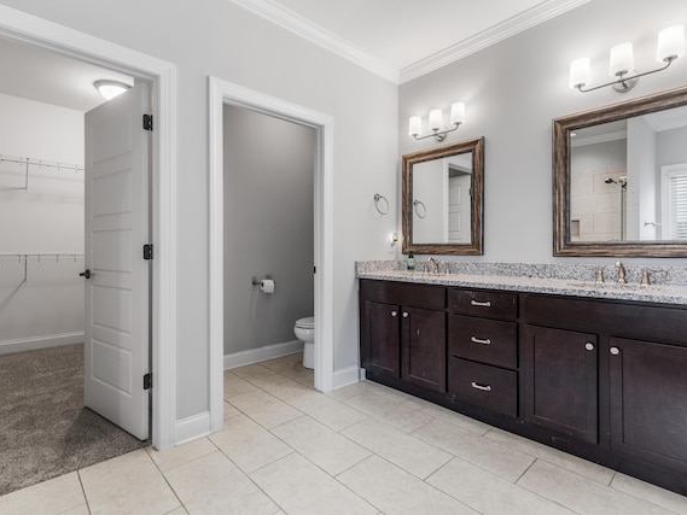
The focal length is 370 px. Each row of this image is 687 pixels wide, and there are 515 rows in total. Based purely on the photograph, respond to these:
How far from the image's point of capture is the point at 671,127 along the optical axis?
2089mm

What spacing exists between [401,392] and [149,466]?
1.75 meters

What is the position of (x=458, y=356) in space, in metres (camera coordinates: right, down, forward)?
(0.75, 0.65, 2.42)

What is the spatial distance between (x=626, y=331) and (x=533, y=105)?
1632 mm

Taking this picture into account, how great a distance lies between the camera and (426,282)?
2551 millimetres

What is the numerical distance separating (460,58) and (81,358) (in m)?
4.42

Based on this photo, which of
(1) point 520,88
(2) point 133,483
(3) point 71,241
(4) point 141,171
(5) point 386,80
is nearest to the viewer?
(2) point 133,483

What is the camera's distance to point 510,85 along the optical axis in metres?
2.71

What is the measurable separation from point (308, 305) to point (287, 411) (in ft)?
5.65

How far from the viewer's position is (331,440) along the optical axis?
2100 mm

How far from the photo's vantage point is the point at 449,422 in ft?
7.73

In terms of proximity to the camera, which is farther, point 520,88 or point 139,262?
point 520,88

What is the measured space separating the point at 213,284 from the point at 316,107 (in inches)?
60.0

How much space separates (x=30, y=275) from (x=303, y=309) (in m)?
2.96

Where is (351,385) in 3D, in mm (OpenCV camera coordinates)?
(65, 1039, 2991)

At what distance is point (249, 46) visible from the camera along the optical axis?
2358 millimetres

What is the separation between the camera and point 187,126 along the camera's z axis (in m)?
2.07

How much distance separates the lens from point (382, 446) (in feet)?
6.72

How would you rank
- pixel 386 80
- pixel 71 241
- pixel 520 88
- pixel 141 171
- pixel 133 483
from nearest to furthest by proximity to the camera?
pixel 133 483, pixel 141 171, pixel 520 88, pixel 386 80, pixel 71 241

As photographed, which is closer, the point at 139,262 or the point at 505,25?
the point at 139,262

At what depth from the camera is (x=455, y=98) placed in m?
3.02

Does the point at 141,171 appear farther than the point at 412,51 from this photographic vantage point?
No

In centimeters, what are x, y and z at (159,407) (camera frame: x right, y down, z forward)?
(-100, 81, 198)
